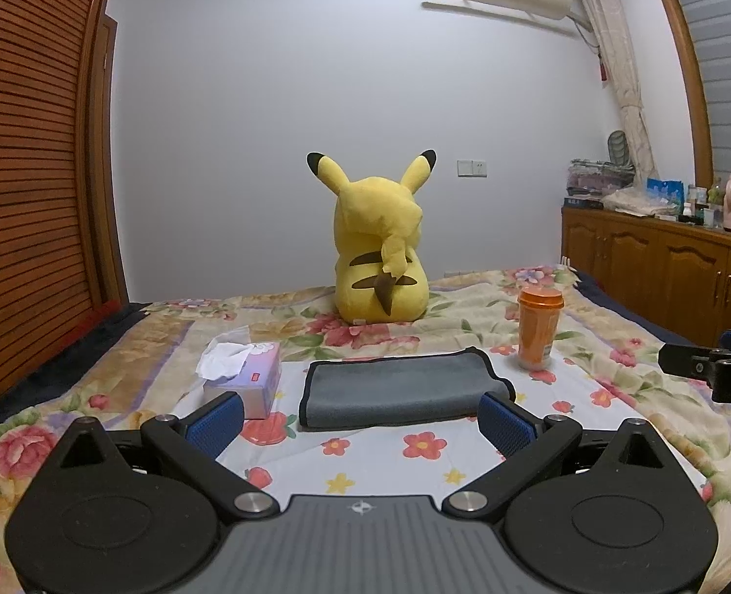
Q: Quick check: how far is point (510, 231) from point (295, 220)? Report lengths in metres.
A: 1.19 m
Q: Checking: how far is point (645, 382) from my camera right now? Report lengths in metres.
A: 0.49 m
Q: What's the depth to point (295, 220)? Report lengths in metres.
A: 1.81 m
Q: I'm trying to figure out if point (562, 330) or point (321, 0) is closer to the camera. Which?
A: point (562, 330)
